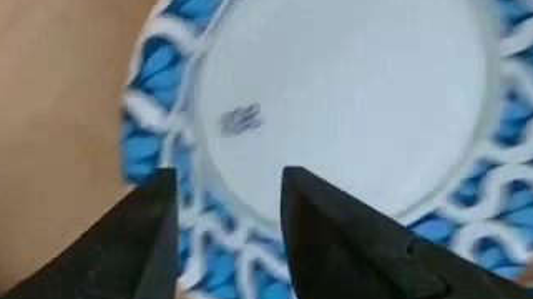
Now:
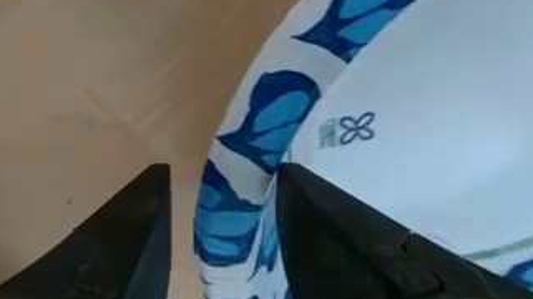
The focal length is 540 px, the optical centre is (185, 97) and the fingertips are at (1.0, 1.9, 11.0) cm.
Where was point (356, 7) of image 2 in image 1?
out of view
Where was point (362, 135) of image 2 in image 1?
[254, 123]
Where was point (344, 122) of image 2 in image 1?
[238, 112]
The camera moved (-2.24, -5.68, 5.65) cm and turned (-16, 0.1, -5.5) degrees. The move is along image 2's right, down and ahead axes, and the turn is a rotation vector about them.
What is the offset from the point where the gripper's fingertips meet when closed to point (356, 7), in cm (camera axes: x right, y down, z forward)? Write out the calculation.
Same point in image 1: out of view, so can't triangulate
Depth ≈ 9.0 cm
Right of the camera = (x - centre x) · depth / focal length = (356 - 185) · 9.0 / 540 = 2.9 cm
Down from the camera = (y - centre y) · depth / focal length = (7 - 97) · 9.0 / 540 = -1.5 cm
From the fingertips = (right, down, depth) - fingertips = (2.9, -1.5, 9.0) - (1.0, 1.9, 11.0) = (1.9, -3.4, -2.0) cm
Would closing now pinch that exact spot? no
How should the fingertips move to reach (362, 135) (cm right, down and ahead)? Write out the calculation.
Same point in image 1: (254, 123)
Lens distortion: small
Corrected for the turn = (254, 123) rotated by (16, -0.1, 5.5) degrees = (259, -23)
Parallax in y = -23 - 135 = -158 px
Pixels from centre = -23 - 97 = -120 px
Depth = (focal length · move down - pixels from centre · move ahead) / parallax = (540 · (-5.68) - (-120) · 5.65) / (-158) = (-3067.2 - (-678)) / (-158) = -2389.2 / (-158) = 15.1 cm
Right of the camera = (x - centre x) · depth / focal length = (362 - 185) · 15.1 / 540 = 4.9 cm
Down from the camera = (y - centre y) · depth / focal length = (135 - 97) · 15.1 / 540 = 1.1 cm
From the fingertips = (right, down, depth) - fingertips = (4.9, 1.1, 15.1) - (1.0, 1.9, 11.0) = (3.9, -0.8, 4.1) cm
Would closing now pinch that exact spot? no
